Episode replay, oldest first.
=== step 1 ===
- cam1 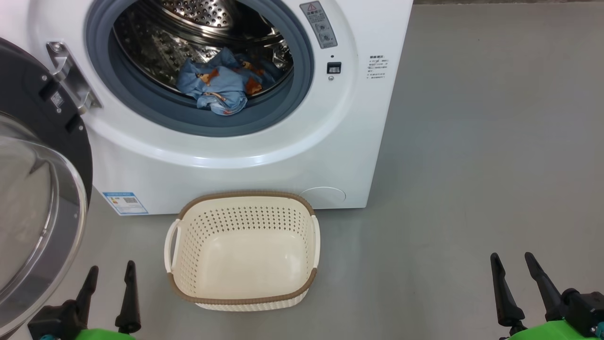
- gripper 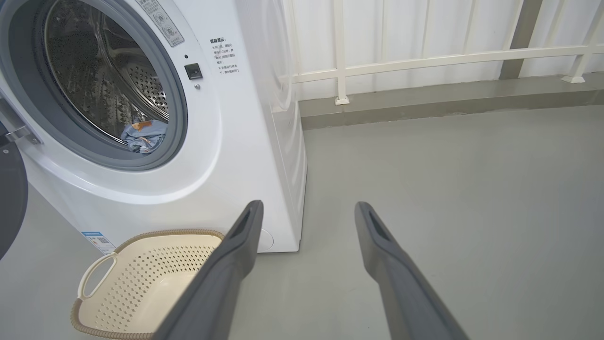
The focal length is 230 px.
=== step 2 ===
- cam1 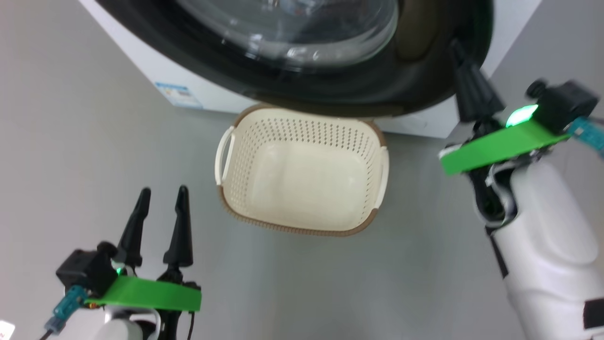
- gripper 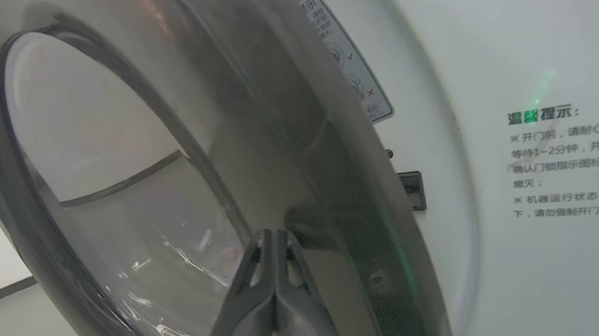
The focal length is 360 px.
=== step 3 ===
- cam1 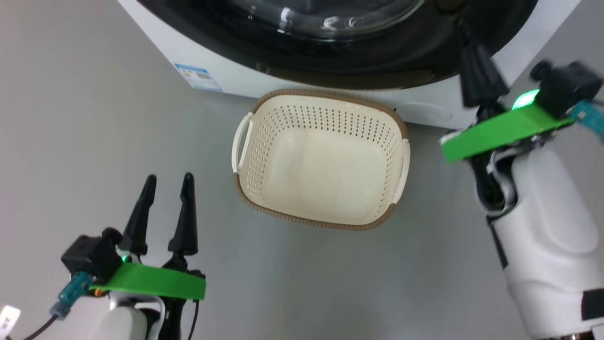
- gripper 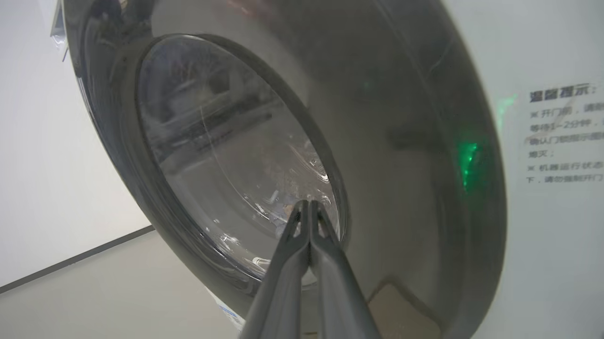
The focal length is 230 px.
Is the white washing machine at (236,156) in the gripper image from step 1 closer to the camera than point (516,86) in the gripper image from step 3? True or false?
False
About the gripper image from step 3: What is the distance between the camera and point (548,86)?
About 8.3 cm
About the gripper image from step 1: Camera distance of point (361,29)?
About 99.7 cm
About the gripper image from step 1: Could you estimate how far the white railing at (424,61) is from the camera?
About 103.1 cm
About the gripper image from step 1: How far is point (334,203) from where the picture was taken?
About 69.7 cm
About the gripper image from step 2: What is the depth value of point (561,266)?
About 14.0 cm
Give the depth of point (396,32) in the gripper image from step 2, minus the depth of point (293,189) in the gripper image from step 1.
-41.8 cm
